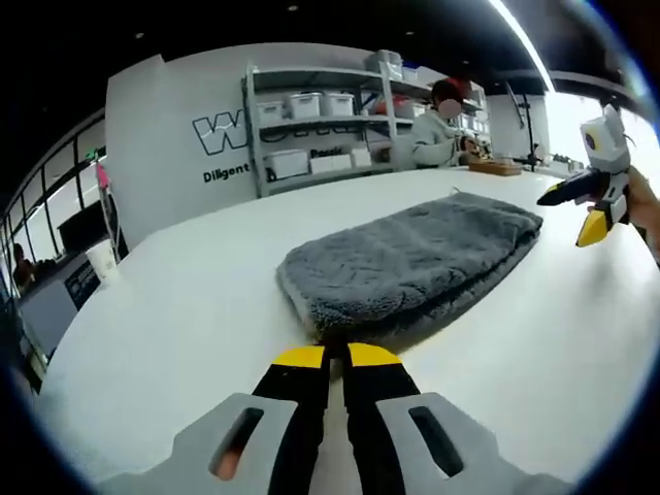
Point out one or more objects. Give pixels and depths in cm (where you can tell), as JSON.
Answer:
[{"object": "white table", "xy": [186, 309], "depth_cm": 19.0}, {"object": "grey towel", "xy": [413, 263]}, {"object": "white paper cup", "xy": [103, 260]}, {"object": "pale partition wall", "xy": [196, 113], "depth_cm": 170.4}]

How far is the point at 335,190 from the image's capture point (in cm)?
73.3

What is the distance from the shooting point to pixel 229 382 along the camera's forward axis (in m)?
0.111

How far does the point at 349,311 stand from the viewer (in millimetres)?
123

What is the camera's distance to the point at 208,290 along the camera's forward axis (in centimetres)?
22.3

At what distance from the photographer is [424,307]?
0.140 m

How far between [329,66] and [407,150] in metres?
1.974

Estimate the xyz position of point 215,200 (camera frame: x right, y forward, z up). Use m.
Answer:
(-1.323, 2.148, 0.520)

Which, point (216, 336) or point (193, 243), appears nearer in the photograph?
point (216, 336)

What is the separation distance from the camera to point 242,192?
7.454ft

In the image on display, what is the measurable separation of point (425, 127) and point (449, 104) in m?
0.261

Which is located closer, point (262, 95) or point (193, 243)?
point (193, 243)

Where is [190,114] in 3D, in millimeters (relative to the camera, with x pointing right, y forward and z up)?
(-1559, 1669, 1437)

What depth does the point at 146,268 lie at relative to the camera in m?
0.317

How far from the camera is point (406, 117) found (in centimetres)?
236.2

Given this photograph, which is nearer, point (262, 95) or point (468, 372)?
point (468, 372)

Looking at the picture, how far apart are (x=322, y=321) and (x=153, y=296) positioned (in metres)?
0.263
